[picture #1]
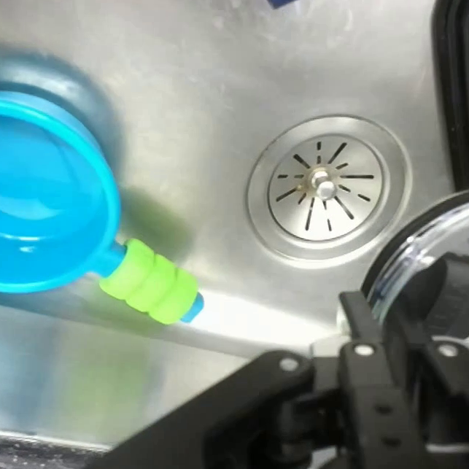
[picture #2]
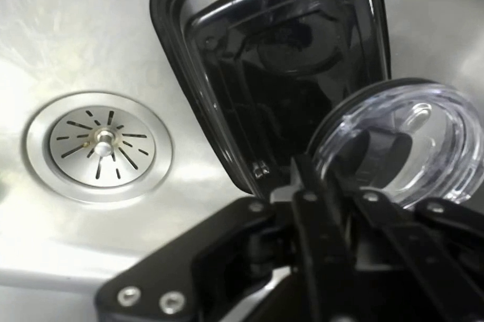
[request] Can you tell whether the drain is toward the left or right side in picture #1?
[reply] right
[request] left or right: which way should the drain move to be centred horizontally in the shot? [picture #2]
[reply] right
